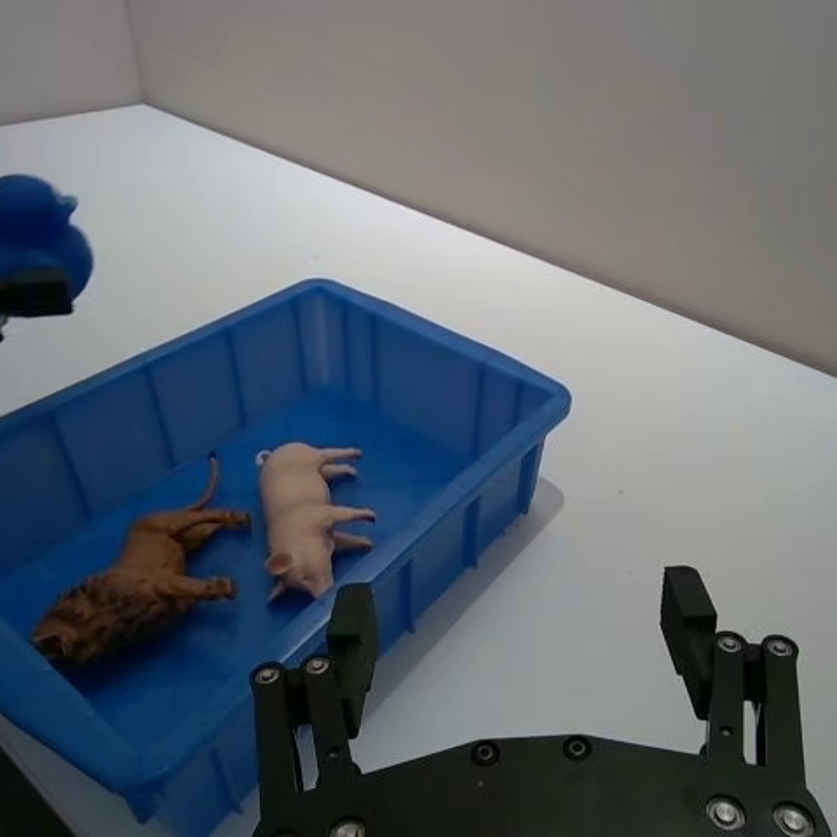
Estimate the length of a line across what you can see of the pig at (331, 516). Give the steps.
True size: about 5.2 cm
Opposite edges: (264, 523), (375, 513)
Size in the image = sqrt((375 - 264)^2 + (523 - 513)^2) = 111 px
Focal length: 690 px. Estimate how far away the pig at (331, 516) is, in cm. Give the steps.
Distance = focal length * true size / size in the image = 690 * 5.2 / 111 = 32.3 cm
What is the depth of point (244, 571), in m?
0.322
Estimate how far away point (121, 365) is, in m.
0.321
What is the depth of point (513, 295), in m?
0.566
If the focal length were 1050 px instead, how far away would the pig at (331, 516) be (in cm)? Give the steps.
Distance = focal length * true size / size in the image = 1050 * 5.2 / 111 = 49.2 cm
